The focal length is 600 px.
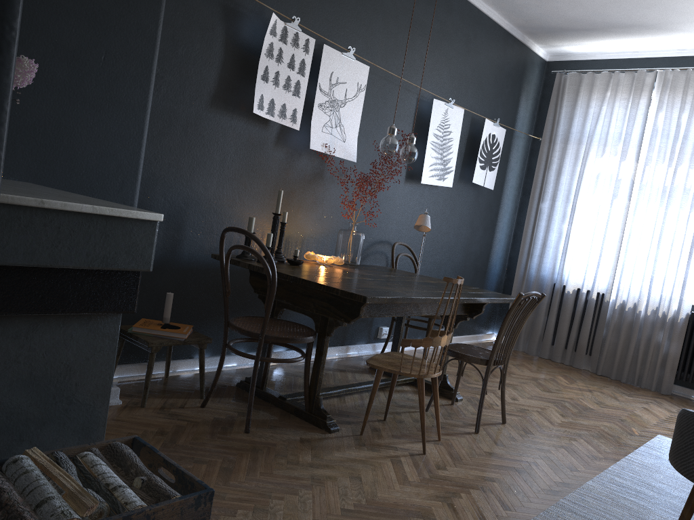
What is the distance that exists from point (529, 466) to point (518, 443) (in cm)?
30

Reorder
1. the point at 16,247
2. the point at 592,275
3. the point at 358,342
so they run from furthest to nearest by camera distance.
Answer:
1. the point at 592,275
2. the point at 358,342
3. the point at 16,247

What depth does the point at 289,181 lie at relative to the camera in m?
3.83

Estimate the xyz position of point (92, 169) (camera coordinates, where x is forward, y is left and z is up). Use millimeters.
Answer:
(2565, 1086, 427)

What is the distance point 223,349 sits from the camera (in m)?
2.93

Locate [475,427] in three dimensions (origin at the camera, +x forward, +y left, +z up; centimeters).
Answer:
(330, -71, -87)

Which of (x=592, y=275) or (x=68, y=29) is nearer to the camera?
(x=68, y=29)

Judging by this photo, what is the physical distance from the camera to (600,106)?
562 cm

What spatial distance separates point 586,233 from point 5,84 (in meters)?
5.50

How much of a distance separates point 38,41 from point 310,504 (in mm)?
2033

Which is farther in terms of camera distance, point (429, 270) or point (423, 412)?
point (429, 270)

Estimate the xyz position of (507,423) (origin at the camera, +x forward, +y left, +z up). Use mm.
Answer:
(3571, -957, -916)

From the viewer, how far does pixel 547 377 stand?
504 cm

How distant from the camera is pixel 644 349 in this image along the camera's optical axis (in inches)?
208

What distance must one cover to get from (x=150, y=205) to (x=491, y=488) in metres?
2.15

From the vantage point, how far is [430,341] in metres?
2.82

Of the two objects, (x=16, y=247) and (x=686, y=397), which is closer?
(x=16, y=247)

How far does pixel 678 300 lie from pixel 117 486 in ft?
16.5

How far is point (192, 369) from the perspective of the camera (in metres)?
3.50

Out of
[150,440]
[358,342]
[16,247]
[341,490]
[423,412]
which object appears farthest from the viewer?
[358,342]

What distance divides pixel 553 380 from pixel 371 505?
3.13 metres

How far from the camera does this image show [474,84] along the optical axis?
5.23m

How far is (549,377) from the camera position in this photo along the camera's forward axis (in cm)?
506
